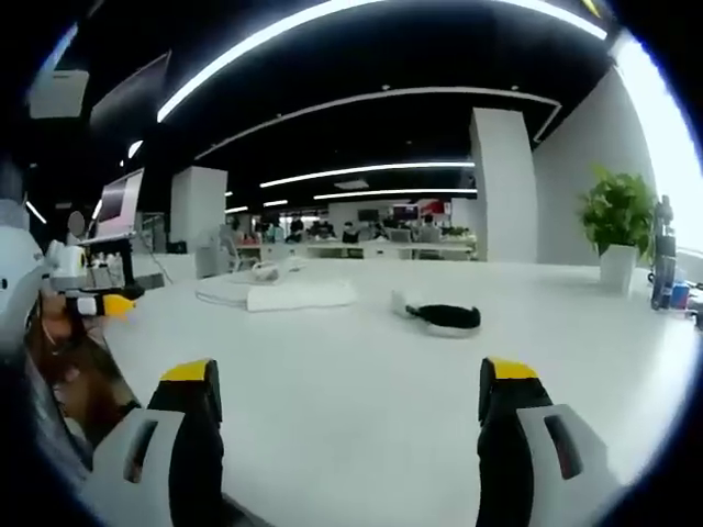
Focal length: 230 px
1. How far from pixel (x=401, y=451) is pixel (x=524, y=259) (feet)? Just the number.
9.9
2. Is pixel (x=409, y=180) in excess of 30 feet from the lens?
nope
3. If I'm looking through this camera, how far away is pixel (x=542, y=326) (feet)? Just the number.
0.8
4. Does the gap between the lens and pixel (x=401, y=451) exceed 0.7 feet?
nope
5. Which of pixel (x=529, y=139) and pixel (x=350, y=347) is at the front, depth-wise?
pixel (x=350, y=347)
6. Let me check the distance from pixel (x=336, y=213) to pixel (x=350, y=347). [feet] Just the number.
17.1
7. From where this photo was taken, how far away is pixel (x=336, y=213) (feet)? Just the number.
17.4
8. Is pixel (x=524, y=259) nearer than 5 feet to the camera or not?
nope
